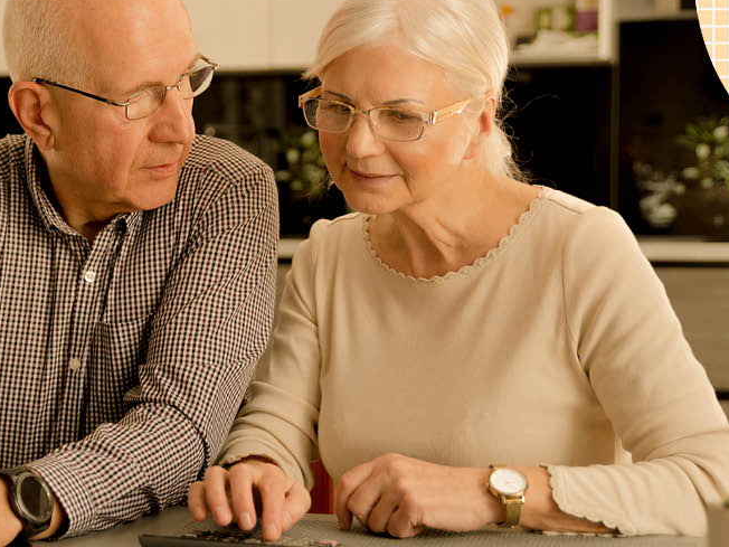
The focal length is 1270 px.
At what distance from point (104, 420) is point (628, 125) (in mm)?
3361

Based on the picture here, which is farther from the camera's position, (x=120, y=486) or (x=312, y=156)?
(x=312, y=156)

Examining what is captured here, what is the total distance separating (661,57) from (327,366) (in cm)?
320

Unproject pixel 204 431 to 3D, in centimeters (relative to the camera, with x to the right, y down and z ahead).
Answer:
(-18, 18, 140)

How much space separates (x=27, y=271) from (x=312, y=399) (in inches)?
15.8

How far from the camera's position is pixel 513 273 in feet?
5.18

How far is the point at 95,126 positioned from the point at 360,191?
1.08ft

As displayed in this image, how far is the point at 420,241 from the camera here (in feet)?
5.37

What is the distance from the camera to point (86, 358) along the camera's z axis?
5.06 feet

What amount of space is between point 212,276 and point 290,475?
0.85ft

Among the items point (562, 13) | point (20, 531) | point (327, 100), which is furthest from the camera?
point (562, 13)

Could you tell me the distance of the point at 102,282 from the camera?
155cm

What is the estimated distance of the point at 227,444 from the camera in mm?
1508

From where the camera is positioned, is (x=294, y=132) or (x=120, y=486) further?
(x=294, y=132)

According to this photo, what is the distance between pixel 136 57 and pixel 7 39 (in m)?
0.24

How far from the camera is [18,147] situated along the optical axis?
65.7 inches

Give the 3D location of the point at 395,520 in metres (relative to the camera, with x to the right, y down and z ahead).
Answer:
(0.03, 0.24, 1.24)

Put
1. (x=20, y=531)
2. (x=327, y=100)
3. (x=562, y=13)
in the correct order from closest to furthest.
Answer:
(x=20, y=531) → (x=327, y=100) → (x=562, y=13)

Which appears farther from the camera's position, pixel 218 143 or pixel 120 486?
pixel 218 143

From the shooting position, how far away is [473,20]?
150 centimetres

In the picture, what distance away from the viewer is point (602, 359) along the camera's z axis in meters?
1.49

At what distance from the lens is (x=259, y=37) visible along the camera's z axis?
4.46m

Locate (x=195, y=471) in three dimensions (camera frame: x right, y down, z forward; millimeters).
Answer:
(-186, 218, 1390)
